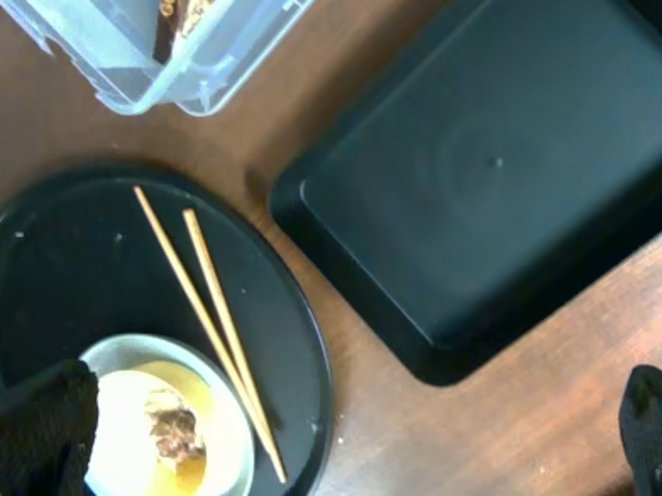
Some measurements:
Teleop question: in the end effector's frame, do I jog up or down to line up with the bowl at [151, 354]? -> The gripper should go down.
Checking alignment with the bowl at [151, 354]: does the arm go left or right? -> Confirmed: left.
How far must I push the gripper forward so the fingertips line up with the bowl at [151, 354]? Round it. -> 11 inches in the pointing direction.
